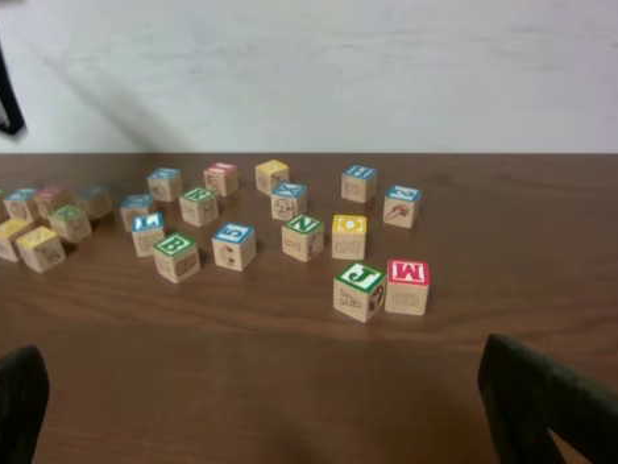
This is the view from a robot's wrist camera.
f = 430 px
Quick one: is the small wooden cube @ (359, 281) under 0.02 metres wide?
nope
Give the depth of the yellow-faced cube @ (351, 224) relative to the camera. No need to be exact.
0.39 metres
